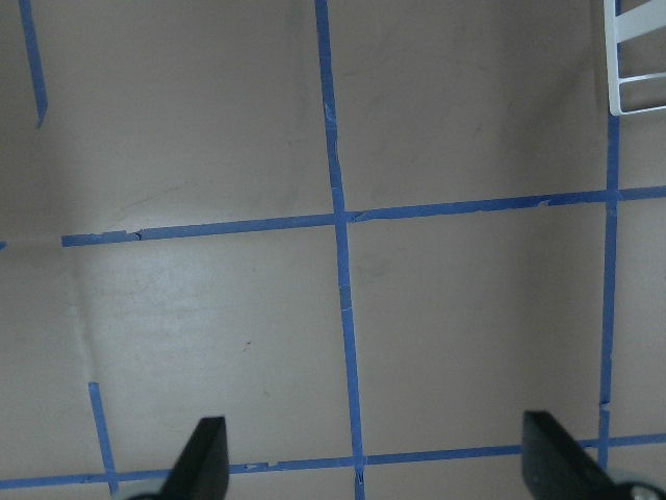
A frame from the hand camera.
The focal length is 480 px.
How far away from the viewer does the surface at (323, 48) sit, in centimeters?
Estimated at 40.3 centimeters.
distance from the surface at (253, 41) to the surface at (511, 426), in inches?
About 16.7 inches, straight-line.
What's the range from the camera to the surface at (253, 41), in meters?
Close to 0.403 meters.
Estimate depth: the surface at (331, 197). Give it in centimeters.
Maybe 42.7 centimeters.
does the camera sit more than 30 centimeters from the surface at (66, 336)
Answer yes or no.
yes
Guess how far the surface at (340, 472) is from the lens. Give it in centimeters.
Close to 47.8 centimeters.
